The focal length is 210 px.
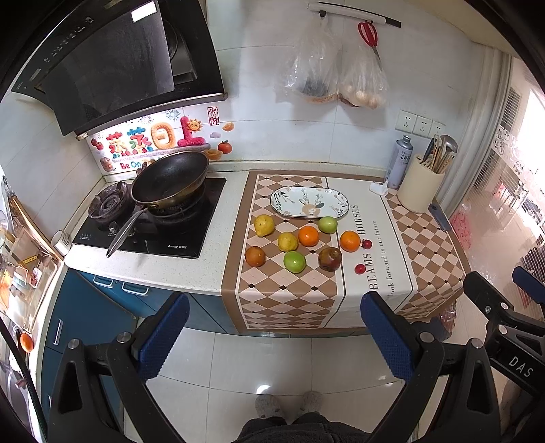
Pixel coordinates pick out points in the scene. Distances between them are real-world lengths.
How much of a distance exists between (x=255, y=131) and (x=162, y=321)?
803mm

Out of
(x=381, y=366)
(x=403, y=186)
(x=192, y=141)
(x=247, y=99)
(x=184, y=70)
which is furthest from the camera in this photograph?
(x=381, y=366)

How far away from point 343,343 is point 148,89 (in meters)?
1.493

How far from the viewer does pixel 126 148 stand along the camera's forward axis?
2.569 ft

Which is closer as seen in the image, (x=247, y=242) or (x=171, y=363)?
(x=247, y=242)

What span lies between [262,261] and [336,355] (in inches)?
35.45

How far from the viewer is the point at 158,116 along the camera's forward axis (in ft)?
2.219

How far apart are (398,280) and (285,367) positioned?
84.6 cm

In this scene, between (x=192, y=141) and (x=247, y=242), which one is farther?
(x=192, y=141)

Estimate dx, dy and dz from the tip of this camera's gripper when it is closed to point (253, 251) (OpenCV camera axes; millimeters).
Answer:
(-53, 19, 422)

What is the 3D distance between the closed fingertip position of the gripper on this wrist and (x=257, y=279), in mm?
430

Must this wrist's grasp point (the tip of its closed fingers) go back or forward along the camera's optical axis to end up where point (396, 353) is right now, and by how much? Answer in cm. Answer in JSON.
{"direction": "back", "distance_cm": 6.3}

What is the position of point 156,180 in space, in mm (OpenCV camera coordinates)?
(-462, -200, 712)

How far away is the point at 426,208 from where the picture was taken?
0.687m

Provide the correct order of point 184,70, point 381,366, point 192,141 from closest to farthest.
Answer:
point 184,70, point 192,141, point 381,366

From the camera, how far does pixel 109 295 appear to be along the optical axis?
82.3 centimetres

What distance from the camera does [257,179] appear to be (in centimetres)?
84.3

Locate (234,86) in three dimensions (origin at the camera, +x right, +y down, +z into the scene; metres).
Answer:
(-0.143, -0.519, 0.608)

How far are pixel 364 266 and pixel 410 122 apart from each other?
0.633m

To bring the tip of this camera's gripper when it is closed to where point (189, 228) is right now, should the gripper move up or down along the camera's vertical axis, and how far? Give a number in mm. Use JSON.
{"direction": "up", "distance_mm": 44}

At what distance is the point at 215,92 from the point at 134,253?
23.83 inches

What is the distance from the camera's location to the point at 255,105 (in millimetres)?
666

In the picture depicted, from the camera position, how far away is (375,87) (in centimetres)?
49.0

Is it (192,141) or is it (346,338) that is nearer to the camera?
(192,141)

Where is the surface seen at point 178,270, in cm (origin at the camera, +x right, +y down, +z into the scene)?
(-28.1, 11.4, 56.5)

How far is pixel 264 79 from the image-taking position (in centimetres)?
58.6

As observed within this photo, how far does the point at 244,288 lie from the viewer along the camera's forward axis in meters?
0.530
